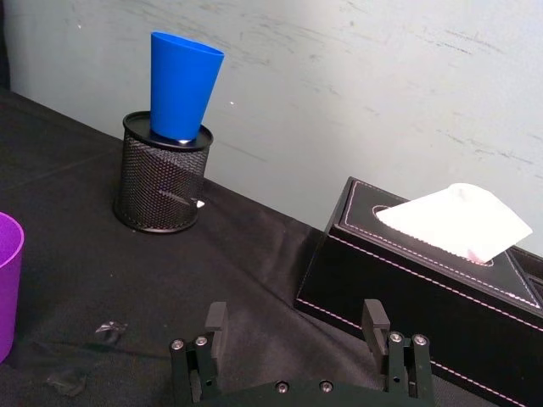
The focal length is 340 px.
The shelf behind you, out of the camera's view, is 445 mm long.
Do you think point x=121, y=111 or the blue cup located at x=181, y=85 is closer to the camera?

the blue cup located at x=181, y=85

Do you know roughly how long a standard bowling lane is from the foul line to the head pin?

A standard bowling lane is about 18.3 metres (60 feet) from the foul line to the head pin.

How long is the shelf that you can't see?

445 mm

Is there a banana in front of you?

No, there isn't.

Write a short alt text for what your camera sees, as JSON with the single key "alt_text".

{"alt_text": "A robot gripper over a black cloth with a blue cup on a mesh holder, a purple cup and a black tissue box."}

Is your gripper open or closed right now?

It's open.

